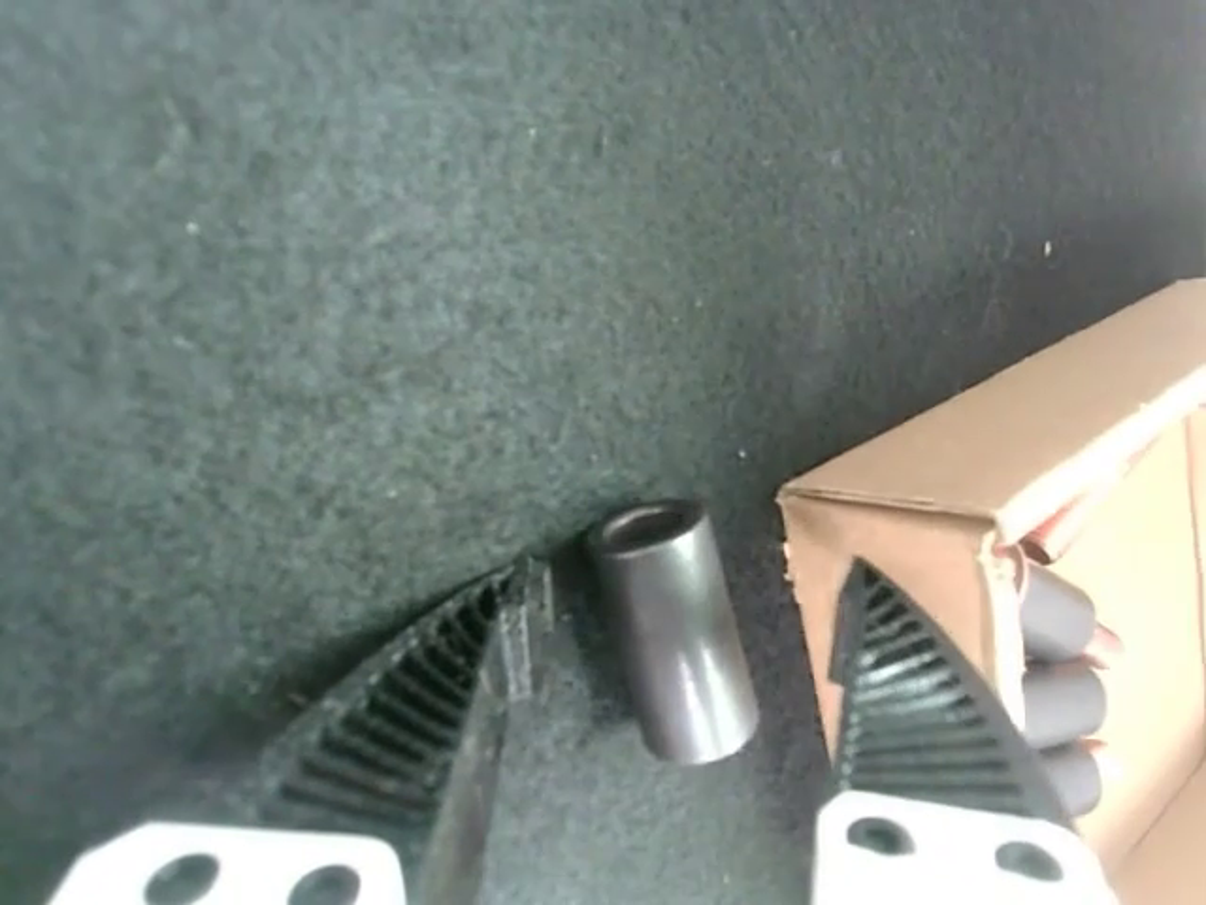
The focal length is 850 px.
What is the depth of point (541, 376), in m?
0.129
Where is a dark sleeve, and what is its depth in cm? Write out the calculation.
Location: (677, 640)
Endpoints: (642, 506), (707, 762)
Apparent size = √((707 − 642)² + (762 − 506)²) = 264 px
Real size ≈ 4.0 cm
Depth = focal length × real size / apparent size = 850 × 4.0 / 264 = 12.9 cm
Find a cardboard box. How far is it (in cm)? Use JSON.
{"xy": [980, 472], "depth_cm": 14.9}
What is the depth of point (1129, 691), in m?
0.259
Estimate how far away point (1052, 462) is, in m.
0.147
